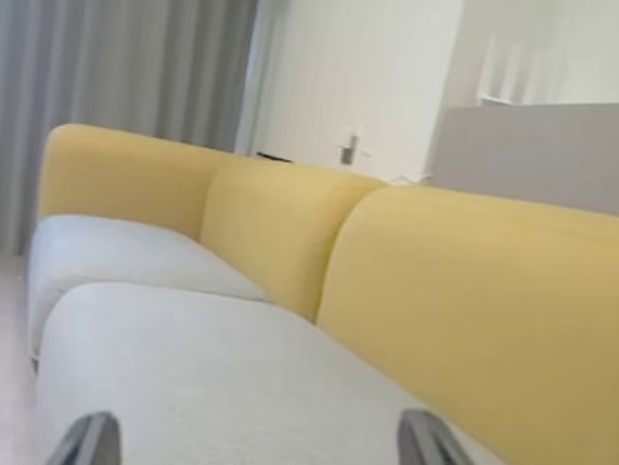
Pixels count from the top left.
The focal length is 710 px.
### So how far away from us is pixel x=393, y=317 in this picture? No need to be exact. Spell it out.
One hundred thirty-four centimetres.

### quick q: pixel x=268, y=16 under 200 centimetres from the cam? Yes or no?
No.

### Find the distance between pixel x=359, y=309 and the camera. No need to be exact. Spell it out.
One hundred forty-eight centimetres.

### how far away is pixel x=522, y=366 from the camera in this shot
No need to be exact. Spell it out.
Ninety-nine centimetres.

### Pixel x=522, y=366 from pixel x=393, y=317, distance? No need to be exact. Spell it out.
Thirty-eight centimetres.

### Please determine how far apart pixel x=610, y=207 and pixel x=415, y=363 are. No need to be exact. Spell it out.
Forty-seven centimetres.

